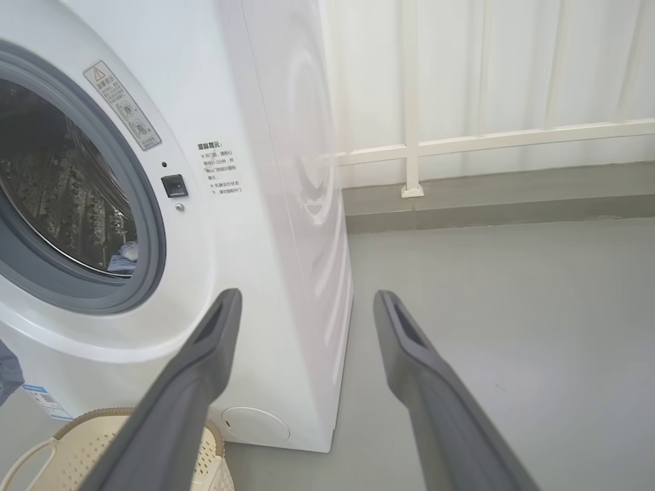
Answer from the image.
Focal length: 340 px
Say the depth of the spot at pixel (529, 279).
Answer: In this image, the depth of the spot at pixel (529, 279) is roughly 79.0 centimeters.
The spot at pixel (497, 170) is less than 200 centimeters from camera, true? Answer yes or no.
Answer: yes
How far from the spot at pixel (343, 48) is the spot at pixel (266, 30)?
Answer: As the crow flies, the spot at pixel (266, 30) to the spot at pixel (343, 48) is 77.2 centimeters.
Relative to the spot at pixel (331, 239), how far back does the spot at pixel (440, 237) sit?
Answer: With the spot at pixel (331, 239) set to zero depth, the spot at pixel (440, 237) sits at 42.4 centimeters.
